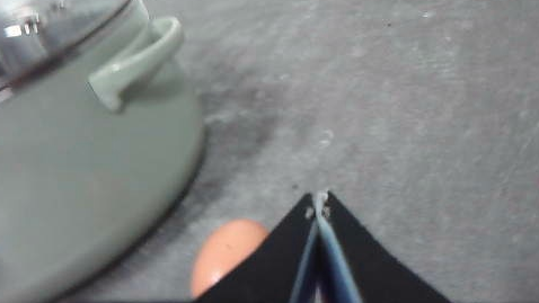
Which way, and how far, should the hand shift sideways to be centered on the egg? Report lengths in millimetres.
Answer:
Maybe 46 millimetres to the left.
What is the separation between the fingertips and the pot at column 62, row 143? Report lengths in millimetres.
Answer:
201 millimetres, roughly.
Tell me the along-axis distance from the gripper's tips to the egg. Report lengths in millimetres.
Answer:
Roughly 102 millimetres ahead of the tips.
For the hand to aim right at the egg, up or down according to its camera?
Answer:
Looks like down.
